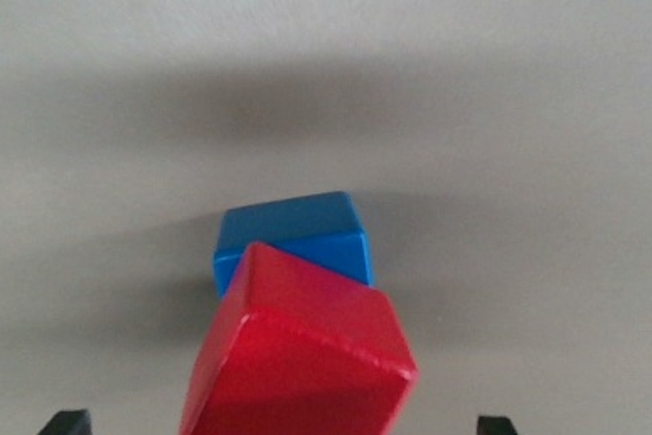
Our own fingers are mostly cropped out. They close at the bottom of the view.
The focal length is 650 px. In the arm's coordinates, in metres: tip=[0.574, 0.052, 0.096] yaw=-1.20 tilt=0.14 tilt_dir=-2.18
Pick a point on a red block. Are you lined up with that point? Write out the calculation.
Red block: pixel (293, 378)
Spot straight below the gripper: (289, 419)
Error right in the image: about 0.001 m
Error up in the image: about 0.011 m
Image right, in the arm's axes = (cos(yaw), sin(yaw)) = (cos(-1.20), sin(-1.20)) = (0.362, -0.932)
Image up, in the arm's axes = (-sin(yaw), cos(yaw)) = (0.932, 0.362)
Move = error right * image right + error up * image up = 0.001 * (0.362, -0.932) + 0.011 * (0.932, 0.362) = (0.011, 0.003) m
New position = tip + move = (0.574, 0.052) + (0.011, 0.003) = (0.585, 0.055) m
Distance to move = sqrt(0.011^2 + 0.003^2) = 0.011 m
Lined up (within 0.02 m)? 0.011 < 0.02, so yes
